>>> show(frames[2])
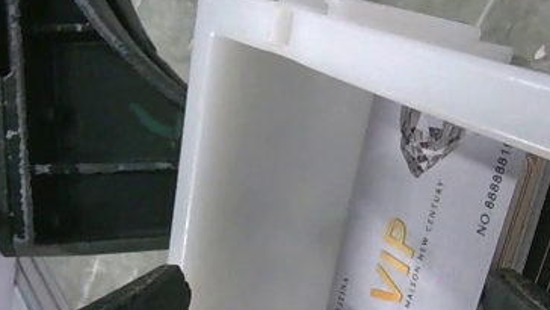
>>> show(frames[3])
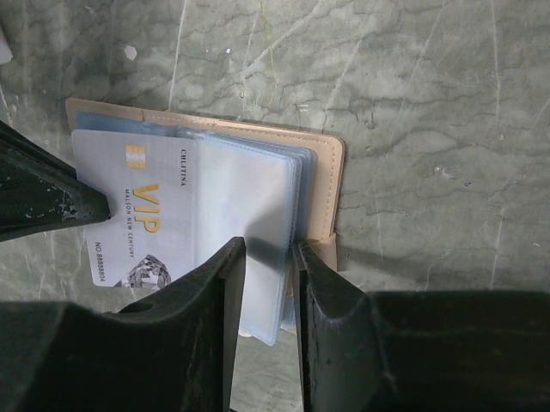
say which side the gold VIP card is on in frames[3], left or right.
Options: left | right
left
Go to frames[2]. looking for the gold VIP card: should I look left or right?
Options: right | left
right
